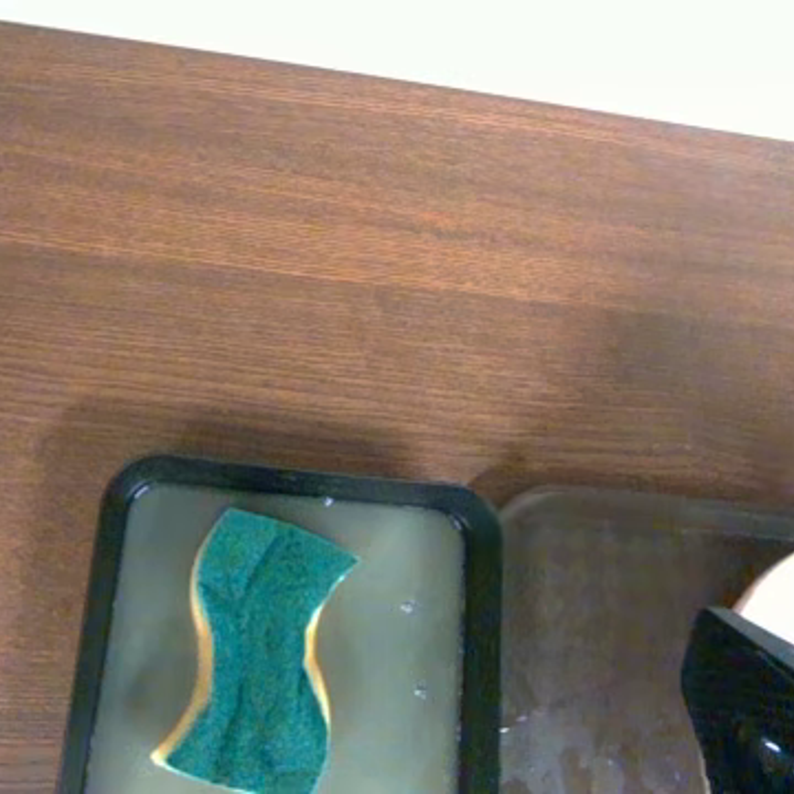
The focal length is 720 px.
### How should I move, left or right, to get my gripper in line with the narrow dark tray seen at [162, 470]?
My answer: left.

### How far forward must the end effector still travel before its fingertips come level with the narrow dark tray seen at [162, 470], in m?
Still 0.228 m.

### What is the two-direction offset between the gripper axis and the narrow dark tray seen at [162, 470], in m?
Shift 0.085 m to the left and 0.114 m down.

